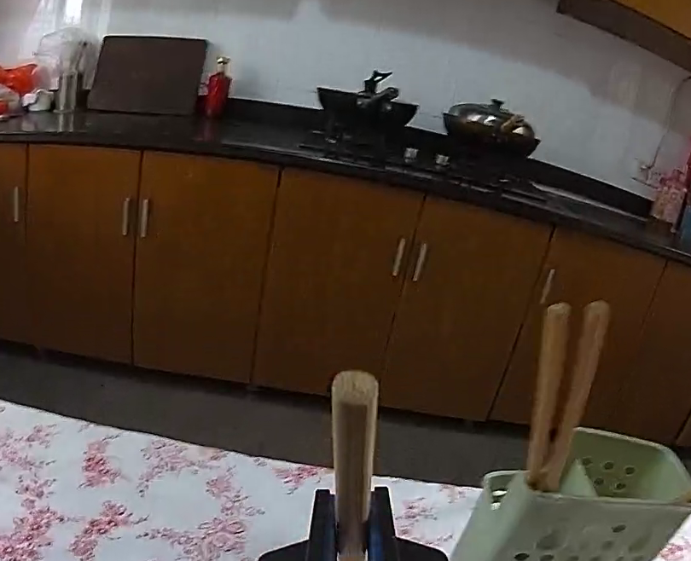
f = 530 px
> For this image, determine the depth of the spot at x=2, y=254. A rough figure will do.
That's 5 ft.
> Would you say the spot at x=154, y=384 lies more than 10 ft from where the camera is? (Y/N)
N
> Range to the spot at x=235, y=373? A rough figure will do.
Estimated at 5 ft.
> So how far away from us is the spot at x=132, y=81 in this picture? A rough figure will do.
Its depth is about 6 ft.
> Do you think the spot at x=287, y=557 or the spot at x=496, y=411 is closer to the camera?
The closer one is the spot at x=287, y=557.
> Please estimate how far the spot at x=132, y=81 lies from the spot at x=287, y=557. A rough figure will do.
That's roughly 6 ft.
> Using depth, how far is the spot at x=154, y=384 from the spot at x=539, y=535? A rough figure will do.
About 5 ft, straight-line.
